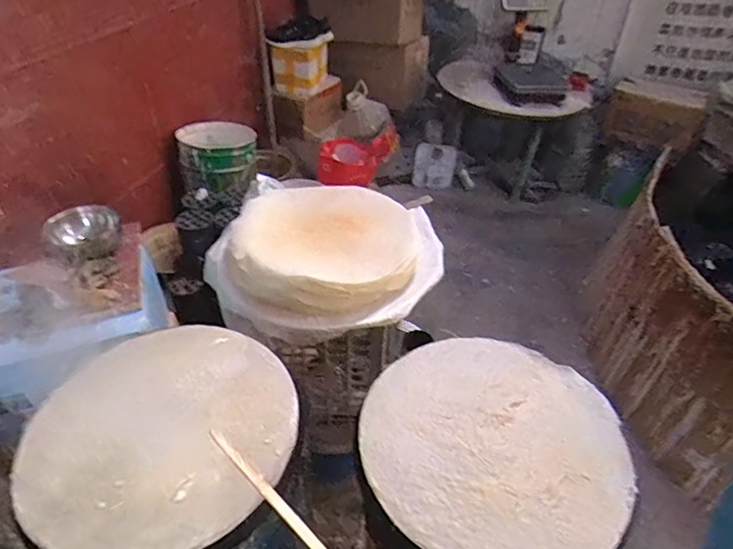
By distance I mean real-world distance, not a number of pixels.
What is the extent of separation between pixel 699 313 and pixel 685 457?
18.99 inches

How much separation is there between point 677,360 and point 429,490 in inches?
47.15

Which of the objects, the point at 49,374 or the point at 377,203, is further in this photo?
the point at 377,203

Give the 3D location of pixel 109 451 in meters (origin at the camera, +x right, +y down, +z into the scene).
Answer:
(-0.363, 0.250, 0.702)

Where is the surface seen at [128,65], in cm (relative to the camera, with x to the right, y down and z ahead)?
(-83.7, -73.6, 174.3)

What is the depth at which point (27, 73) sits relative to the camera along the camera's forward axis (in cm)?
138.6

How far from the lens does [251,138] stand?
225.4 cm

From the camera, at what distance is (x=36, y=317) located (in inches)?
37.29

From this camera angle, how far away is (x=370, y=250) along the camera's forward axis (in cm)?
104.5

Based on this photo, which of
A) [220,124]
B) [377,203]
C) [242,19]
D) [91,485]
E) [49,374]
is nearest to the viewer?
[91,485]

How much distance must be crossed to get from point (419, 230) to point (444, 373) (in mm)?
447

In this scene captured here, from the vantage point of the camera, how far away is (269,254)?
0.969 metres

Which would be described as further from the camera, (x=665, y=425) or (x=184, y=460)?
(x=665, y=425)

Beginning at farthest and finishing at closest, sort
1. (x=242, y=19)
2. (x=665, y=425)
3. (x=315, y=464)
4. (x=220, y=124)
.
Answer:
(x=242, y=19)
(x=220, y=124)
(x=665, y=425)
(x=315, y=464)

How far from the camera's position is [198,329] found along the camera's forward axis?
87.2 cm

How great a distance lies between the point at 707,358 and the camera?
139.0 cm

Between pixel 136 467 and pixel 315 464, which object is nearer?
pixel 136 467

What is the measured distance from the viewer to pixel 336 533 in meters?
1.439

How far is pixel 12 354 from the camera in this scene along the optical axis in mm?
919

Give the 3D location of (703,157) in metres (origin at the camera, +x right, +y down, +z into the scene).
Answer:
(1.580, -0.551, 2.328)

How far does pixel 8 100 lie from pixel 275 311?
1.054 meters

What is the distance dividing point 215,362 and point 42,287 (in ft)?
1.391

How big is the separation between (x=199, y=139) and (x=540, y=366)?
1817 millimetres
